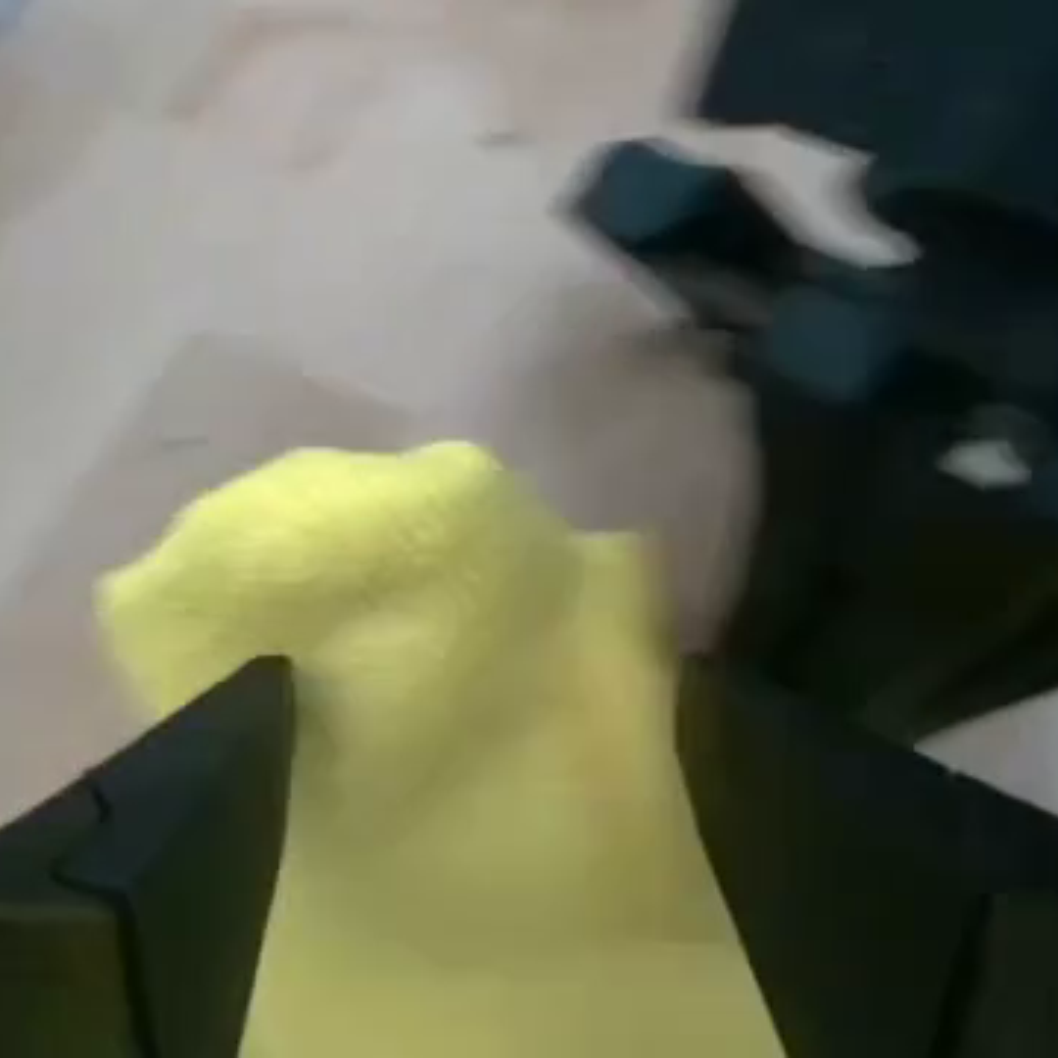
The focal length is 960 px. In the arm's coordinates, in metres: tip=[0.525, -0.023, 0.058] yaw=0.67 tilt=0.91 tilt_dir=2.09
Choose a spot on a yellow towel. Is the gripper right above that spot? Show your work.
Yellow towel: at (442, 636)
Going straight down, the gripper lands at: (441, 778)
Offset right in the picture ≈ -0.004 m
Offset up in the picture ≈ 0.015 m
Picture right, in the arm's axes = (cos(yaw), sin(yaw)) = (cos(0.67), sin(0.67)) = (0.784, 0.621)
Picture up, in the arm's axes = (-sin(yaw), cos(yaw)) = (-0.621, 0.784)
Move = offset right * picture right + offset up * picture up = -0.004 * (0.784, 0.621) + 0.015 * (-0.621, 0.784) = (-0.012, 0.009) m
New position = tip + move = (0.525, -0.023) + (-0.012, 0.009) = (0.513, -0.014) m
Distance to move = sqrt((-0.012)^2 + 0.009^2) = 0.015 m
Lined up (within 0.02 m)? 0.015 < 0.02, so yes
